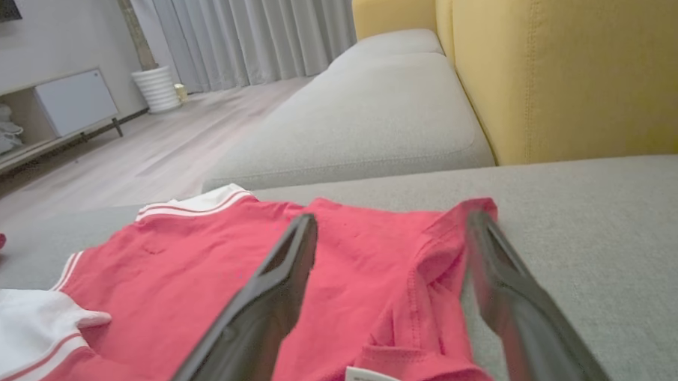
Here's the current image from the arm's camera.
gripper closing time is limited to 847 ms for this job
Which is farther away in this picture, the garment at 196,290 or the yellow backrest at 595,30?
the yellow backrest
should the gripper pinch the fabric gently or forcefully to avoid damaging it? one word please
gently
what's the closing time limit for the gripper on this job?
847 ms
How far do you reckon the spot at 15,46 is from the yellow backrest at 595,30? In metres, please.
approximately 3.30 metres
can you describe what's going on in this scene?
a gripper is hovering over a red piece of clothing with white striped trim, laid out on a grey couch with yellow upright cushions. behind it there's a living room with a wood-look floor, a low cabinet, a white plant pot and grey curtains.
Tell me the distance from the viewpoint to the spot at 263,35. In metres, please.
approximately 3.86 metres
